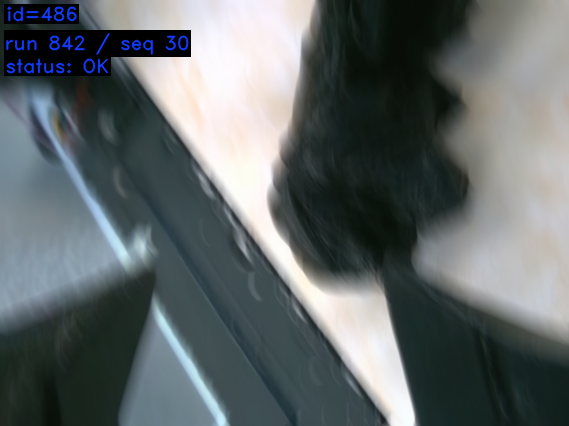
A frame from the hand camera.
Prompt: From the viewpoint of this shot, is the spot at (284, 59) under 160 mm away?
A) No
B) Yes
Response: A) No

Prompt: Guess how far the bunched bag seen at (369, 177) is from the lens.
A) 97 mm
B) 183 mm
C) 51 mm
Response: B) 183 mm

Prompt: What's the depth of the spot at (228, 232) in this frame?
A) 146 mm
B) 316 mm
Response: B) 316 mm

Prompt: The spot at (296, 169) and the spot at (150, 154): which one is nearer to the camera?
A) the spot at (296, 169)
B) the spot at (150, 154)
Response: A) the spot at (296, 169)

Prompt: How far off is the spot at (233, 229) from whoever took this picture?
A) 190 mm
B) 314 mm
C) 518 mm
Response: B) 314 mm

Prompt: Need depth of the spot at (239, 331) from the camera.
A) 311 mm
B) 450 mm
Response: A) 311 mm

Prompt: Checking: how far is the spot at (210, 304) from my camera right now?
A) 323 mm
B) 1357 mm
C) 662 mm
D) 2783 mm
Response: A) 323 mm

